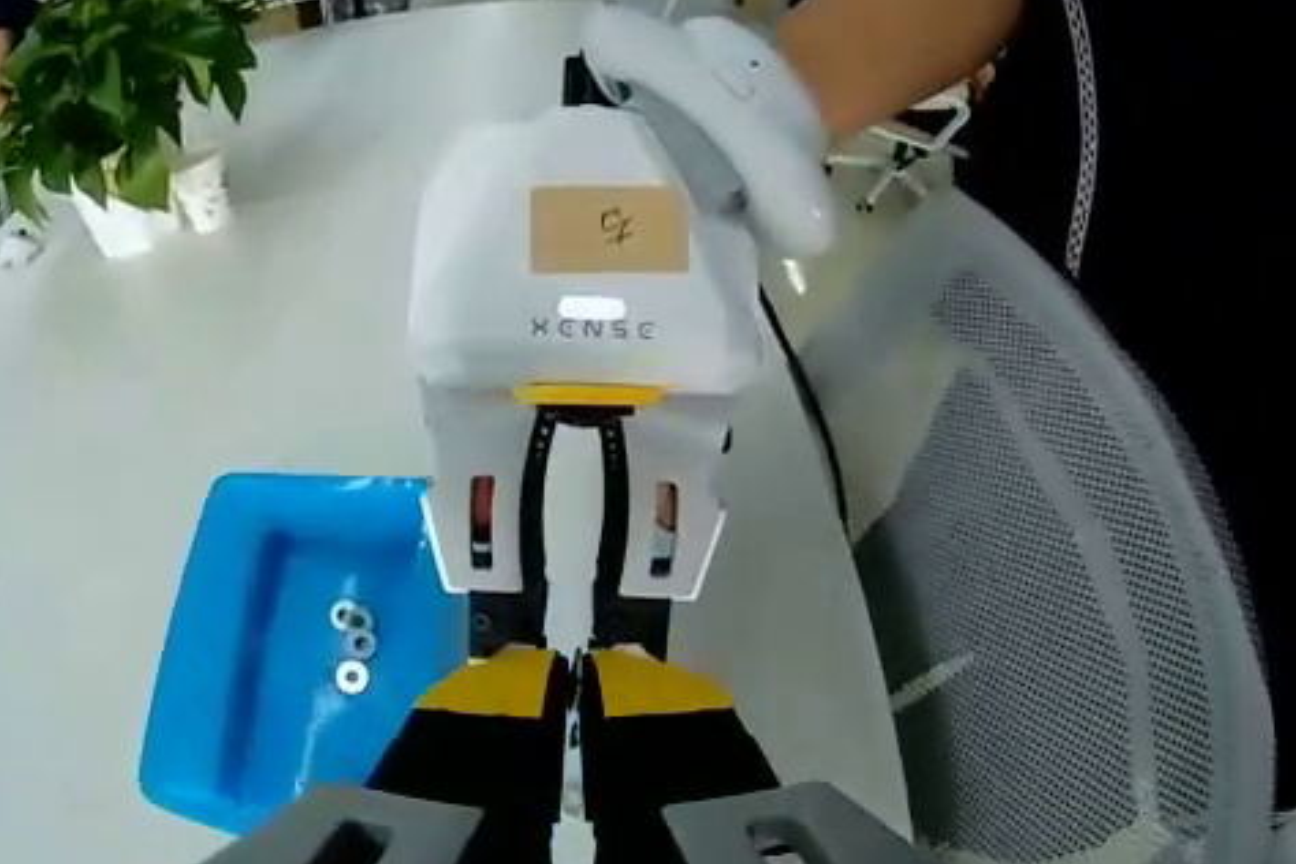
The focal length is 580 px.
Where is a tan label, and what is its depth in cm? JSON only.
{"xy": [591, 231], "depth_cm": 9.2}
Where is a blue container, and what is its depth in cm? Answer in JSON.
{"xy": [250, 723], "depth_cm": 21.0}
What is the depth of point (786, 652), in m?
0.243
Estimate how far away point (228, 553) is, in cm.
24.4
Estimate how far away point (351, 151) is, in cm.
61.8
